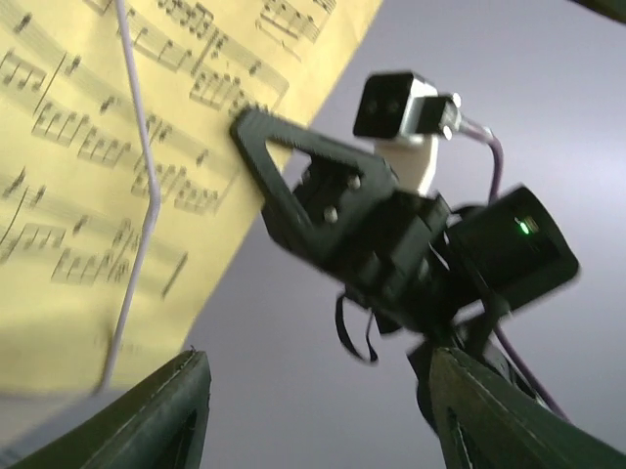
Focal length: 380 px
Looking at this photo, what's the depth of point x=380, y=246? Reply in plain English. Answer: 184 mm from the camera.
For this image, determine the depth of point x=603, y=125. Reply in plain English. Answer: Around 550 mm.
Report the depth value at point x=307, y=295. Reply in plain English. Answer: 542 mm from the camera.
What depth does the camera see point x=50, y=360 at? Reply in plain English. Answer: It's roughly 149 mm from the lens.
